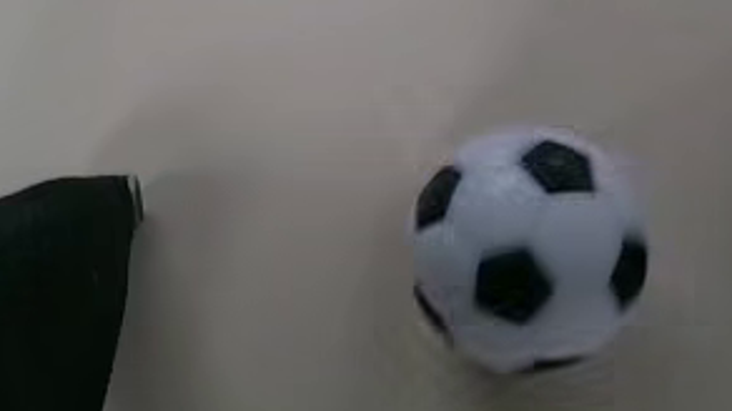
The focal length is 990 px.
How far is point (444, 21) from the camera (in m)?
0.112
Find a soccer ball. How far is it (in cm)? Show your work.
Location: (530, 224)
Endpoints: (531, 129), (531, 369)
Size in the image = 369 - 129 = 240 px
Actual size ≈ 2.2 cm
Distance = focal length × actual size / size in the image = 990 × 2.2 / 240 = 9.1 cm
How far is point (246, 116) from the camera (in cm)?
10.8
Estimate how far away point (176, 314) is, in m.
0.100
